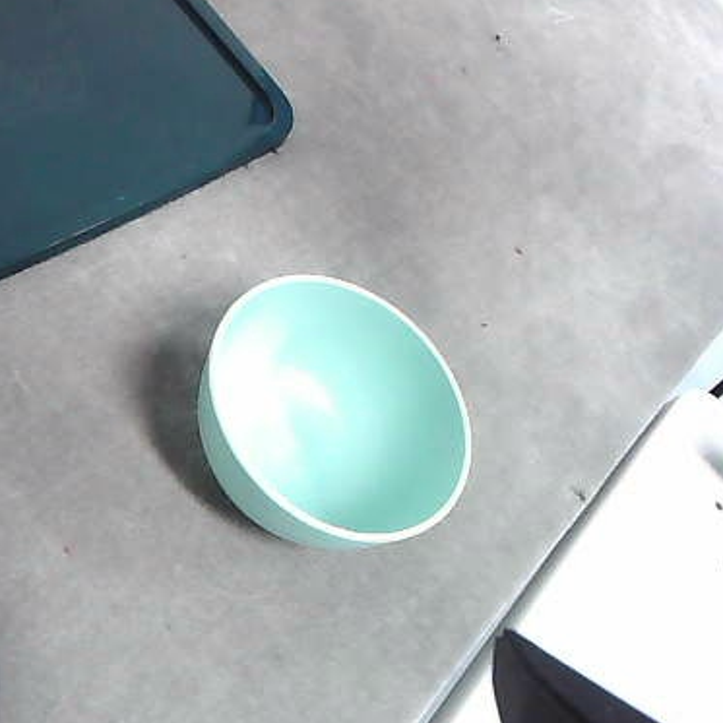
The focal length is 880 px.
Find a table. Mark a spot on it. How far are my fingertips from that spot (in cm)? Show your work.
Where the fingertips would meet: pixel (254, 660), depth ≈ 12.3 cm
Table: pixel (99, 603), depth ≈ 33.7 cm
Forward = object depth − fingertip depth = 33.7 − 12.3 = 21.4 cm
Right of the fingertips ≈ -5.7 cm
Down from the fingertips ≈ 3.0 cm
Straight-line distance = √(forward² + right² + down²) = √(21.4² + (-5.7)² + 3.0²) = 22.3 cm
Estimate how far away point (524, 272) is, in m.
0.535
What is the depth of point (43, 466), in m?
0.350
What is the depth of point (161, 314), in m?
0.407
